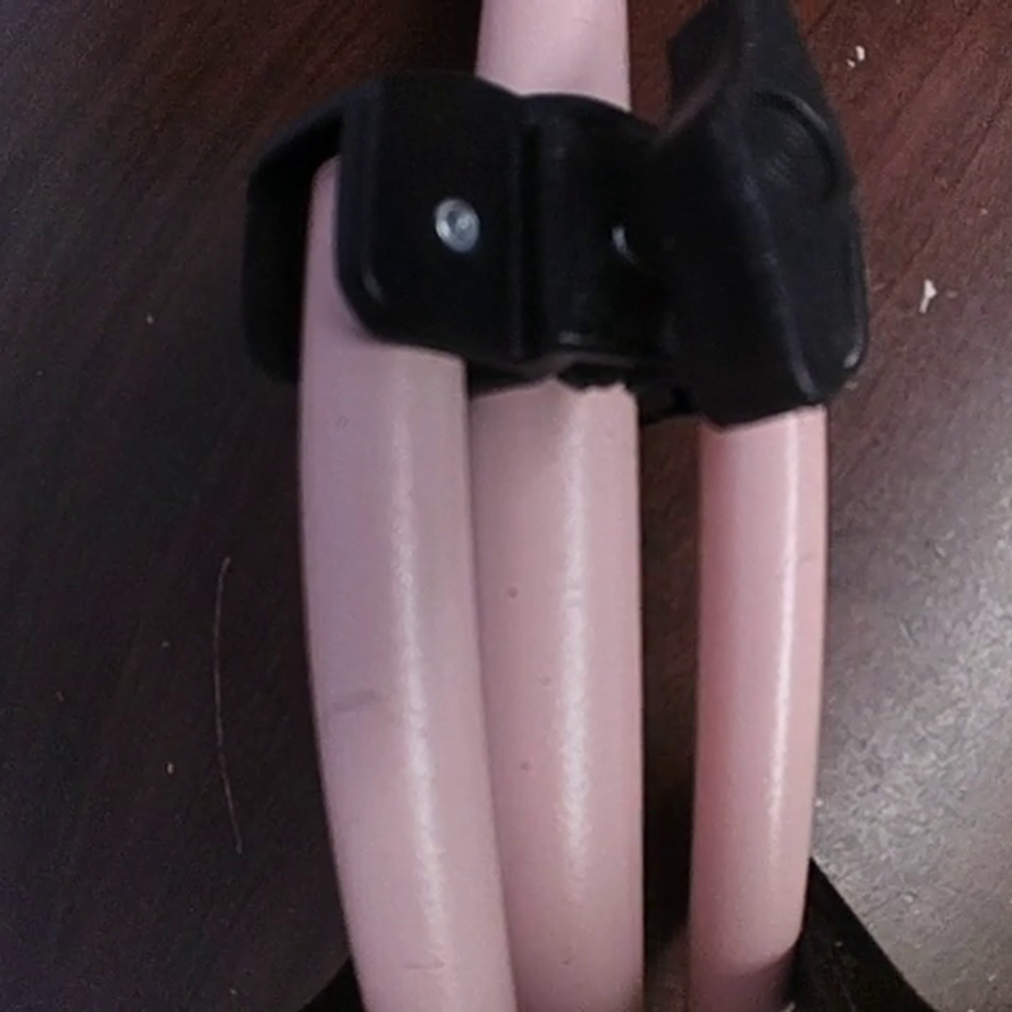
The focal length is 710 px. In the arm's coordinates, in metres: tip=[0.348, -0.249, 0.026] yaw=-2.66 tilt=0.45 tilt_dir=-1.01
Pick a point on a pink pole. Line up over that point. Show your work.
Pink pole: pixel (764, 473)
Spot straight below the gripper: (619, 889)
Error right in the picture: about 0.017 m
Error up in the picture: about 0.058 m
Picture right, in the arm's axes = (cos(yaw), sin(yaw)) = (cos(-2.66), sin(-2.66)) = (-0.886, -0.463)
Picture up, in the arm's axes = (-sin(yaw), cos(yaw)) = (0.463, -0.886)
Move = error right * picture right + error up * picture up = 0.017 * (-0.886, -0.463) + 0.058 * (0.463, -0.886) = (0.012, -0.059) m
New position = tip + move = (0.348, -0.249) + (0.012, -0.059) = (0.360, -0.308) m
Length of the move = sqrt(0.012^2 + (-0.059)^2) = 0.060 m
Lined up before the move (within 0.02 m)? 0.060 >= 0.02, so no
